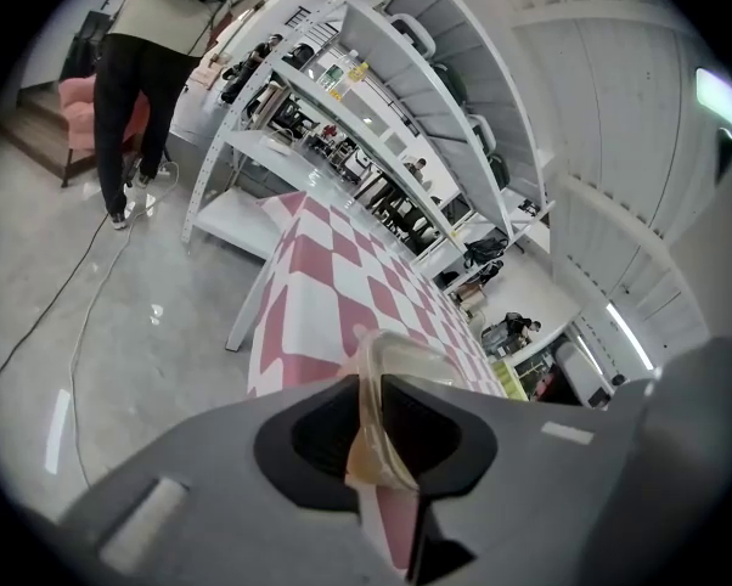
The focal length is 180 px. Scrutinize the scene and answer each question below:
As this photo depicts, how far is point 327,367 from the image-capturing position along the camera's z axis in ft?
0.465

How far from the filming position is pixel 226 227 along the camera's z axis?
36.16 inches

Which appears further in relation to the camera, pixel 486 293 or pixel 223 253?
pixel 486 293

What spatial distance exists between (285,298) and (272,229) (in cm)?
130.7

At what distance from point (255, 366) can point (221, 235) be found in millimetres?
1100

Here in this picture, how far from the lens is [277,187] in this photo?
1.381 meters

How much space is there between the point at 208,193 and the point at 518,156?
8.407ft

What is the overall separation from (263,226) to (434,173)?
518.9 centimetres

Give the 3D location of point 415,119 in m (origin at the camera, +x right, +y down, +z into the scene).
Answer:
(0.387, -1.367, 1.080)

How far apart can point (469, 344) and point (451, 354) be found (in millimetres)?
269

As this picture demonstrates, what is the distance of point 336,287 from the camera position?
0.750ft

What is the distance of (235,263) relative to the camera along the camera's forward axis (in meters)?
1.080

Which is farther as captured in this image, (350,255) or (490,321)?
(490,321)

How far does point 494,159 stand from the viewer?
99.6 cm

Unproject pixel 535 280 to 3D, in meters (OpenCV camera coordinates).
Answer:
(4.565, -0.310, 3.870)

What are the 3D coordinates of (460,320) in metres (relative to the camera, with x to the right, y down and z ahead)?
(0.401, 0.119, 0.727)

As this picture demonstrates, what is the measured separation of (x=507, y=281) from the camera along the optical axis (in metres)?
4.416

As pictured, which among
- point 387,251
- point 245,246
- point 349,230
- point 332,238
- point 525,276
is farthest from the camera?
point 525,276

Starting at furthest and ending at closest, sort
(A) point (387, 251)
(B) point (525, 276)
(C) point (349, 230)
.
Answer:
(B) point (525, 276), (A) point (387, 251), (C) point (349, 230)

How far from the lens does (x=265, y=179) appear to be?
1303 millimetres

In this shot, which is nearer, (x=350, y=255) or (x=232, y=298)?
(x=350, y=255)

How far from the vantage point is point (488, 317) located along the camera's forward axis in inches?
180.78

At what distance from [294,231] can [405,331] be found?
9.55 inches
